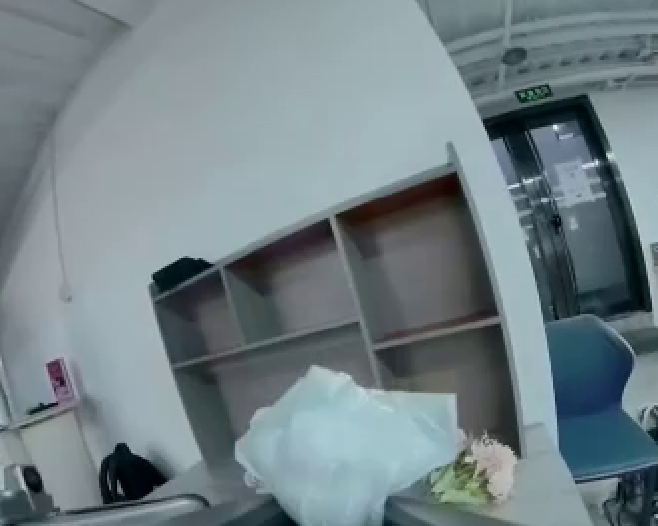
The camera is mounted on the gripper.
I'd like to know which is nearer the camera: the point at (519, 465) or the point at (50, 322).
The point at (519, 465)
Can you tell how far the point at (52, 304) is from the camera?
About 1.57 m
The point at (499, 145) farther than the point at (336, 80) by?
About 2.36 m
At what distance from the camera does the point at (130, 523) appear?
About 0.09 m
distance from the point at (519, 465) to the point at (50, 322)?
About 2.57 m
Could you estimate how far the point at (509, 169) is from the camera?
About 3.09 m
